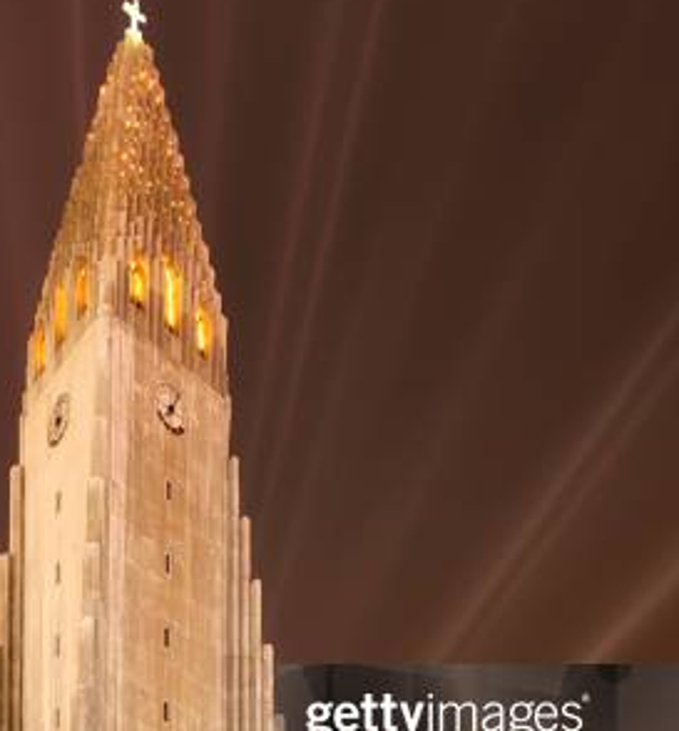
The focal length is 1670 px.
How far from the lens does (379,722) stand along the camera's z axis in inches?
1734

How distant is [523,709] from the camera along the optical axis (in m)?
42.8

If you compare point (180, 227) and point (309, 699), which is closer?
point (309, 699)

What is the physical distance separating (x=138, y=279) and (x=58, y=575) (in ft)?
40.4

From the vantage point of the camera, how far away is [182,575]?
60618 mm

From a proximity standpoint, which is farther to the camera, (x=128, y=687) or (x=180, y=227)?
(x=180, y=227)

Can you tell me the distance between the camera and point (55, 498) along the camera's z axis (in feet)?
199

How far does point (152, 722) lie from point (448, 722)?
55.8 feet

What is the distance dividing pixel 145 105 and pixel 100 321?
12771 millimetres

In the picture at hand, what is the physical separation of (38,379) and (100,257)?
602 cm

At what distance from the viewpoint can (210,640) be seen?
60.9 meters

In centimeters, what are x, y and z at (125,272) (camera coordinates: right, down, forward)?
(-812, -355, 6326)

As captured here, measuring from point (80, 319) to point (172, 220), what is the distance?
6.89m

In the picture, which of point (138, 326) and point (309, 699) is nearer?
point (309, 699)

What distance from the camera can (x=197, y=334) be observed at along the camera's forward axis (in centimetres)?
6671

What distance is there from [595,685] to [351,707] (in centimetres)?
660

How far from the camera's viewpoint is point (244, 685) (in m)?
61.3

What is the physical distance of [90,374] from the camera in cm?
6082

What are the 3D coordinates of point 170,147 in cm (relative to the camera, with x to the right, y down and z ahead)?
(-712, -912, 7042)

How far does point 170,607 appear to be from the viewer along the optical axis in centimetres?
5951

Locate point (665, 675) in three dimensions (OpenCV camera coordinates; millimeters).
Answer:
(8498, 8108, 44002)
